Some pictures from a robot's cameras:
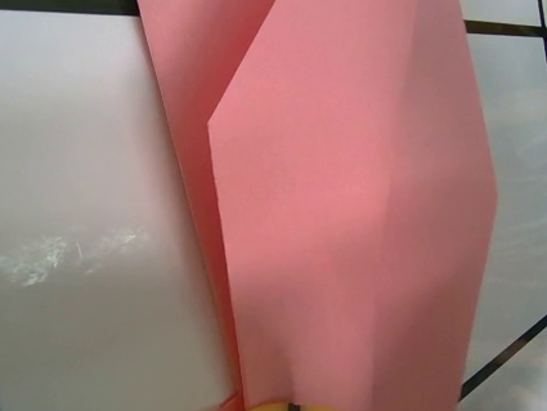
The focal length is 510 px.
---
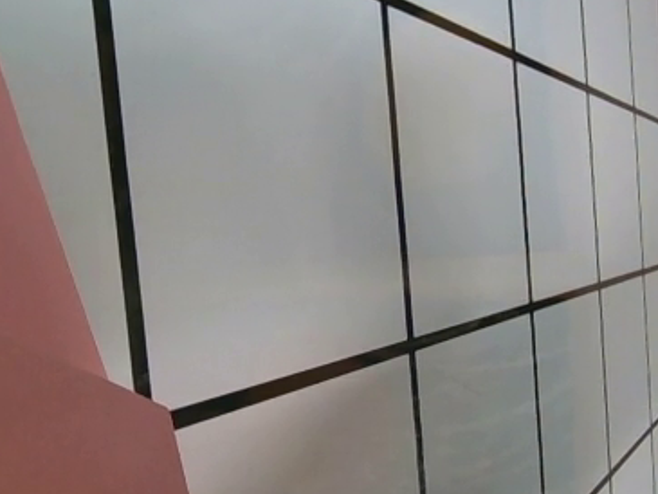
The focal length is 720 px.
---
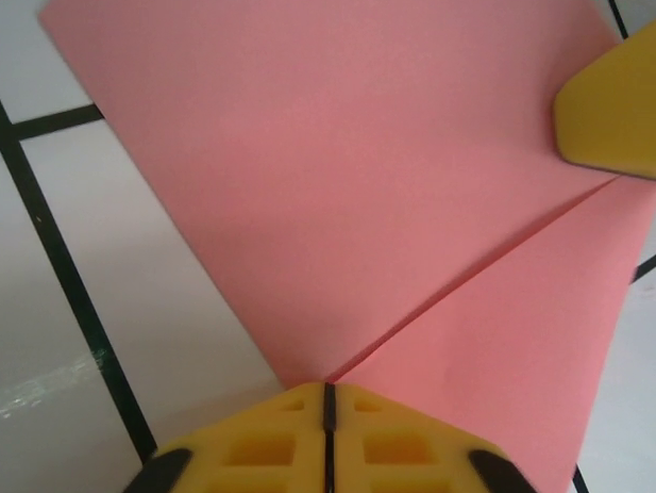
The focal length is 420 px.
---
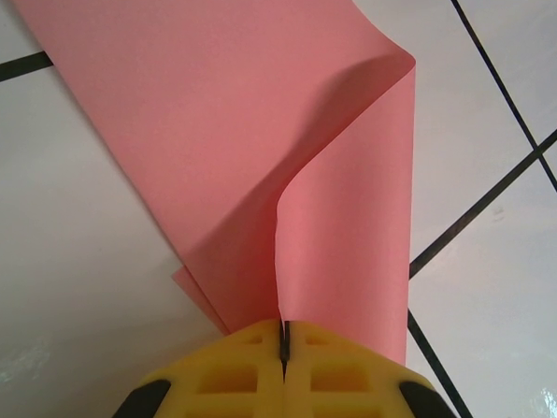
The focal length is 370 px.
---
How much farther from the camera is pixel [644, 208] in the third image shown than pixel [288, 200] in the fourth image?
4.6 cm.
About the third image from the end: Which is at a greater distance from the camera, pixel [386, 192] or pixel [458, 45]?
Pixel [458, 45].
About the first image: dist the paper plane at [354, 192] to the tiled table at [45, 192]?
6.0 cm.
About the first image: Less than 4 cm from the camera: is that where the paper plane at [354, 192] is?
Nope.
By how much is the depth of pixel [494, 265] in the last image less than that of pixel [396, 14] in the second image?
8.1 cm.
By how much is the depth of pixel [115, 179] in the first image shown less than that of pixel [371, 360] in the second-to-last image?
2.8 cm.
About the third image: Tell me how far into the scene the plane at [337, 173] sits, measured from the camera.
11.0 cm.
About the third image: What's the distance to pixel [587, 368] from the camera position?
13.2 cm.
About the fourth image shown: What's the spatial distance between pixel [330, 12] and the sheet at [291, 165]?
5.9 cm.
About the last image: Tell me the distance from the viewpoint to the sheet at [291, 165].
10.7 cm.
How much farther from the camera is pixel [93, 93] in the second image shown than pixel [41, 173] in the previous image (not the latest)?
3.8 cm.
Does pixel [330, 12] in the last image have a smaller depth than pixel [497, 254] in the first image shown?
Yep.
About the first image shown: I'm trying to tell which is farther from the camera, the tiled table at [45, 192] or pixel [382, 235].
Pixel [382, 235].
